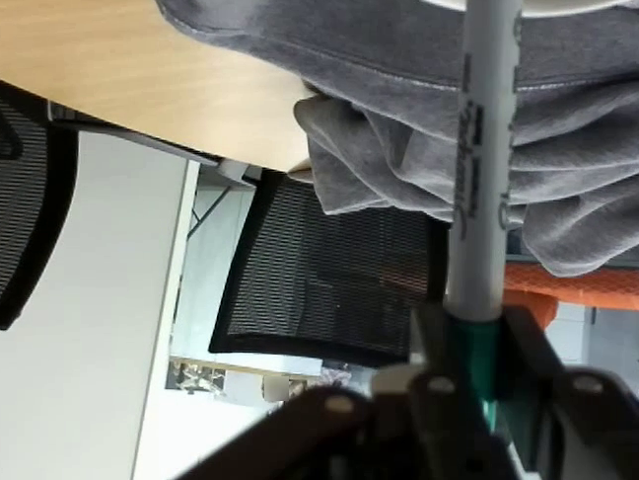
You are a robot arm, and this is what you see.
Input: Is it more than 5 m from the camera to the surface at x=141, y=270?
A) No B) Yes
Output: A
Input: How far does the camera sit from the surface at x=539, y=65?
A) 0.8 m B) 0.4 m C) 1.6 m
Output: B
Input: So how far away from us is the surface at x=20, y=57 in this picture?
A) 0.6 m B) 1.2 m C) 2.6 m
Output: A
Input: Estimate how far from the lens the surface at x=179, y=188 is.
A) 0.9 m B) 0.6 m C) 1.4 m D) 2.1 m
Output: D
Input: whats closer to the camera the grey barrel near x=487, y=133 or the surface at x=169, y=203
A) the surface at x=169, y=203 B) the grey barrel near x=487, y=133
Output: B
